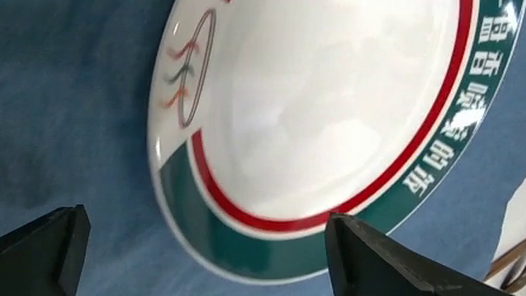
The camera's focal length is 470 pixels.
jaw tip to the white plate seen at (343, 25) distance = 10.3 cm.
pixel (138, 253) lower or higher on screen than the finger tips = Lower.
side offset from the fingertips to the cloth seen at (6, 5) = Left by 5.3 cm.
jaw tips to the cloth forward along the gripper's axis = 3.3 cm.
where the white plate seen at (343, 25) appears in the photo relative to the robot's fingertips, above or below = Above.
